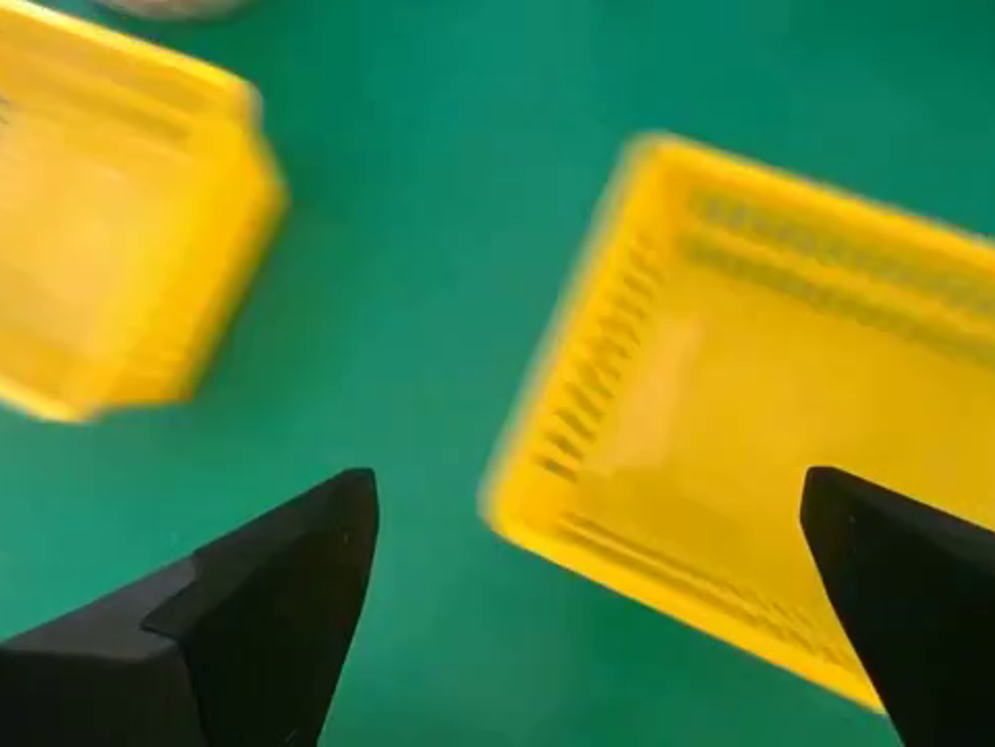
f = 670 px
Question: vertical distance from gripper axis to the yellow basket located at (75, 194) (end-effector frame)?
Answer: 3.5 cm up

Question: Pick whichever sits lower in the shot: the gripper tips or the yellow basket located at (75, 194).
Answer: the gripper tips

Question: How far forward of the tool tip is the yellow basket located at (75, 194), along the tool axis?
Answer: 16.9 cm

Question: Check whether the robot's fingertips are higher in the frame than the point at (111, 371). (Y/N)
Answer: N

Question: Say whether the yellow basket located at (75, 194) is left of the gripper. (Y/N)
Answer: Y

